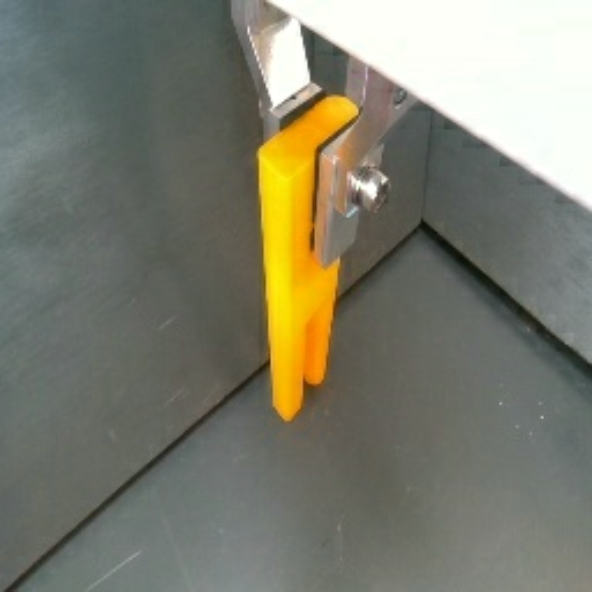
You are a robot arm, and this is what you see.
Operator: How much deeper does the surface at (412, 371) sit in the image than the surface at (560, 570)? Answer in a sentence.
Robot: The additional distance from the camera to the surface at (412, 371), beyond the surface at (560, 570), is 0.059 meters.
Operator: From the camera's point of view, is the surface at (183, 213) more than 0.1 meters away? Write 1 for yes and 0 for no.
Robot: 1
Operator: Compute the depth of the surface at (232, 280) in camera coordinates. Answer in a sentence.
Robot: Seen from the camera, the surface at (232, 280) lies at a depth of 0.233 meters.
